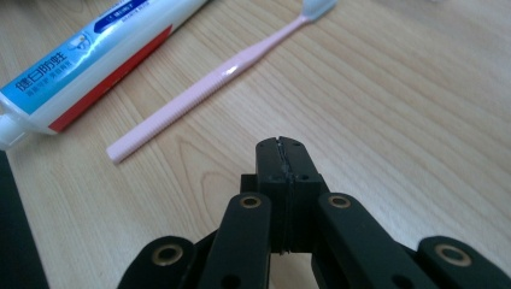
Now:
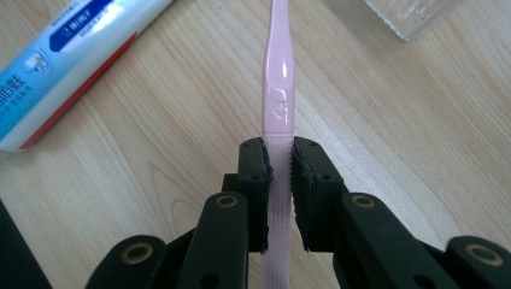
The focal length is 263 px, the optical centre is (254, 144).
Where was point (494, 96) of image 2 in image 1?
out of view
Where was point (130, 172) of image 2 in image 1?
[157, 149]
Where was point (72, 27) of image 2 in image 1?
[116, 15]
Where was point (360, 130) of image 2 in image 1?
[410, 80]
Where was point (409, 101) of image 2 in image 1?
[458, 48]
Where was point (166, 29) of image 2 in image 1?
[199, 26]
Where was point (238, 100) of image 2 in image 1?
[270, 70]
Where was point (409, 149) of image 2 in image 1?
[475, 92]
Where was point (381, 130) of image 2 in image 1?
[435, 77]
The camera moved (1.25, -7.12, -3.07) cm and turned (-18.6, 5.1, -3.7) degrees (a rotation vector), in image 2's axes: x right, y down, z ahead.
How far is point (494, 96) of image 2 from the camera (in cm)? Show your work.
Match in image 1: out of view, so can't triangulate
Depth: about 16.9 cm
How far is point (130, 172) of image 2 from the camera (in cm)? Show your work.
Match in image 1: (157, 149)
Lens distortion: small
With the camera's turn undone = (157, 149) rotated by (18.6, -5.1, 3.7) degrees = (126, 52)
Parallax in y = 52 - 172 = -120 px
Pixels from centre = 52 - 144 = -92 px
Depth = (focal length * move down - pixels from centre * move ahead) / parallax = (263 * (-7.12) - (-92) * (-3.07)) / (-120) = (-1872.56 - 282.44) / (-120) = -2155 / (-120) = 18.0 cm
